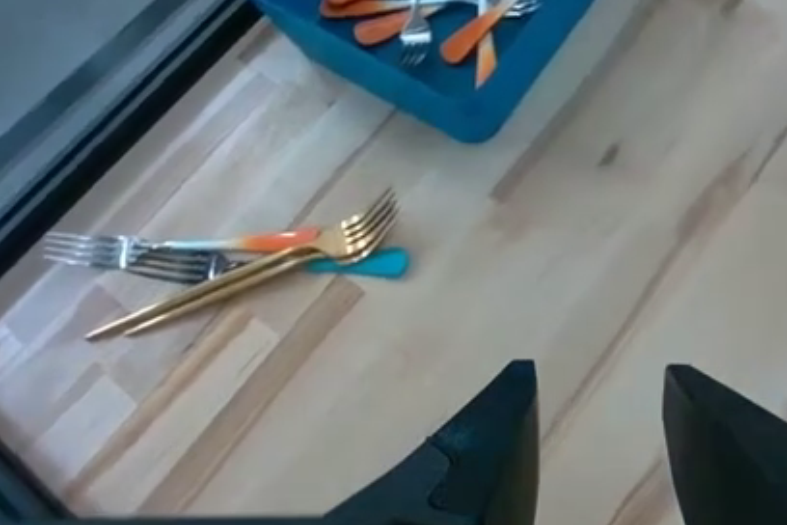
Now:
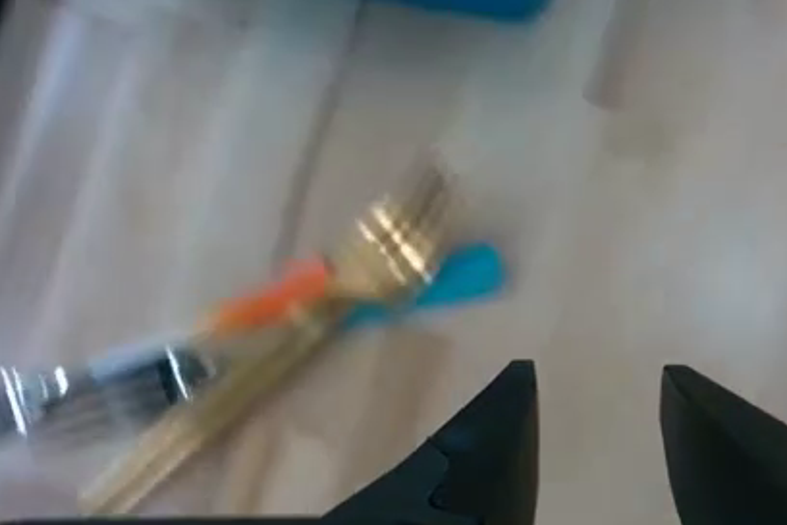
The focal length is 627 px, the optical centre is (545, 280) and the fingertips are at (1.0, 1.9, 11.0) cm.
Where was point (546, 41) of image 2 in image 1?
[479, 160]
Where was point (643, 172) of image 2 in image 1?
[504, 240]
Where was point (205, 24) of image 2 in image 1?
[311, 96]
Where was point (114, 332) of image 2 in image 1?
[190, 233]
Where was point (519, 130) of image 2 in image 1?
[446, 199]
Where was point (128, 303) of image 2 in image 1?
[206, 218]
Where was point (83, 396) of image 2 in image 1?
[161, 258]
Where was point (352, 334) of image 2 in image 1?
[311, 271]
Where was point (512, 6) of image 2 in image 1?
[469, 137]
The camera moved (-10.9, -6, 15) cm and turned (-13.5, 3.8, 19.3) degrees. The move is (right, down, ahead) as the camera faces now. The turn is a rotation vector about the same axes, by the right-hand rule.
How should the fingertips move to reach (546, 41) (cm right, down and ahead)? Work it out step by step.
Match in image 1: (479, 160)
Lens distortion: small
Without the rotation = (479, 160) rotated by (13.5, -3.8, -19.3) degrees = (366, 36)
Parallax in x = 366 − 546 = -180 px
Pixels from centre = 366 − 545 = -179 px
Depth = (focal length × move right − pixels from centre × move ahead) ÷ parallax = (627 × (-10.9) − (-179) × 15) ÷ (-180) = (-6834.3 − (-2685)) ÷ (-180) = -4149.3 ÷ (-180) = 23.1 cm
Right of the camera = (x − centre x) × depth ÷ focal length = (546 − 545) × 23.1 ÷ 627 = 0.0 cm
Down from the camera = (y − centre y) × depth ÷ focal length = (41 − 280) × 23.1 ÷ 627 = -8.8 cm
From the fingertips = (right, down, depth) − fingertips = (0.0, -8.8, 23.1) − (1.0, 1.9, 11.0) = (-1.0, -10.7, 12.1) cm
Is that point where the fingertips would close? no
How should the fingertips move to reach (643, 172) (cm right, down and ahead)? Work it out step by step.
Match in image 1: (504, 240)
Lens distortion: small
Without the rotation = (504, 240) rotated by (13.5, -3.8, -19.3) degrees = (423, 113)
Parallax in x = 423 − 643 = -220 px
Pixels from centre = 423 − 545 = -122 px
Depth = (focal length × move right − pixels from centre × move ahead) ÷ parallax = (627 × (-10.9) − (-122) × 15) ÷ (-220) = (-6834.3 − (-1830)) ÷ (-220) = -5004.3 ÷ (-220) = 22.7 cm
Right of the camera = (x − centre x) × depth ÷ focal length = (643 − 545) × 22.7 ÷ 627 = 3.5 cm
Down from the camera = (y − centre y) × depth ÷ focal length = (172 − 280) × 22.7 ÷ 627 = -3.9 cm
From the fingertips = (right, down, depth) − fingertips = (3.5, -3.9, 22.7) − (1.0, 1.9, 11.0) = (2.5, -5.8, 11.7) cm
Is that point where the fingertips would close? no
